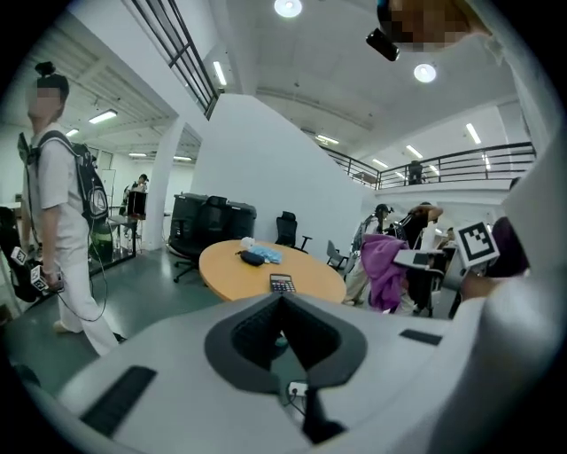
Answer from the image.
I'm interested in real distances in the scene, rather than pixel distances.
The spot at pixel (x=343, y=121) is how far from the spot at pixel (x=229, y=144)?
18.3 ft
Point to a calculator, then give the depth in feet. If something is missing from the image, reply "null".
(x=281, y=284), 2.0 ft
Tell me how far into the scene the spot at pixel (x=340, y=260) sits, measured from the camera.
6.8 ft
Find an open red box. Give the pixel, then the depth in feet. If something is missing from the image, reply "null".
null
